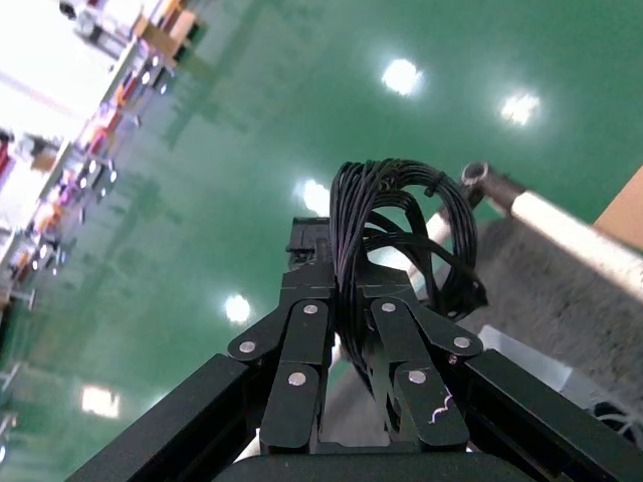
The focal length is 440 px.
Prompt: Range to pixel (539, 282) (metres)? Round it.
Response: about 0.47 metres

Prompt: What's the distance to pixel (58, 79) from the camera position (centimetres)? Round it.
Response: about 562 centimetres

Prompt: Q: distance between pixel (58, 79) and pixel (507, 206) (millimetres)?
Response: about 6649 millimetres

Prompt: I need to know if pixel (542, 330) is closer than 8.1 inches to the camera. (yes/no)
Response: no

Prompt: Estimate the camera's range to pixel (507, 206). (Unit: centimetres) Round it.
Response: about 46 centimetres

